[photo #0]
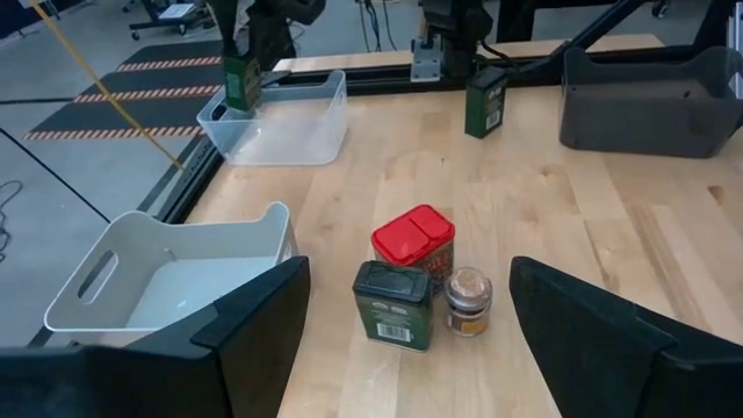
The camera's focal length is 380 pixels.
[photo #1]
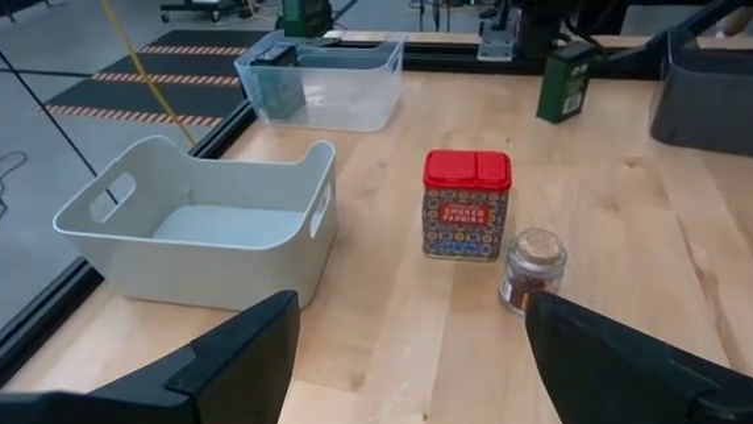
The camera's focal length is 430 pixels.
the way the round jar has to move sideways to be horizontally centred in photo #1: left.
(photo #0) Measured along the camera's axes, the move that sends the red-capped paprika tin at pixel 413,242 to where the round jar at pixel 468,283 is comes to 4 cm right, 3 cm down and 1 cm back.
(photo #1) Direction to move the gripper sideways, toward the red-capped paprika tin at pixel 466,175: right.
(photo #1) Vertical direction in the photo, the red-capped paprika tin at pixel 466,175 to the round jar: down.
